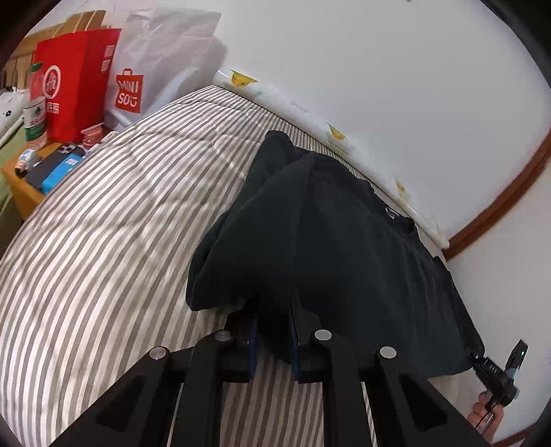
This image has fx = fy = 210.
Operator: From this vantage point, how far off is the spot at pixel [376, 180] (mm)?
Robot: 494
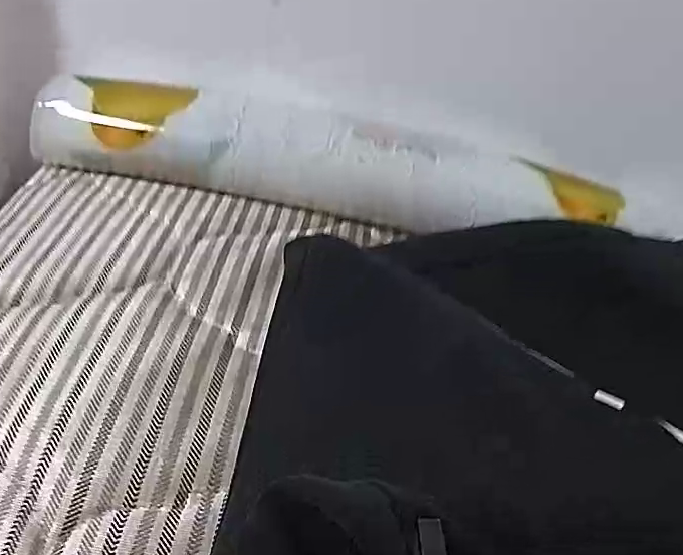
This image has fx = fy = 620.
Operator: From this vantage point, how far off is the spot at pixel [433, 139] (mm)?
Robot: 319
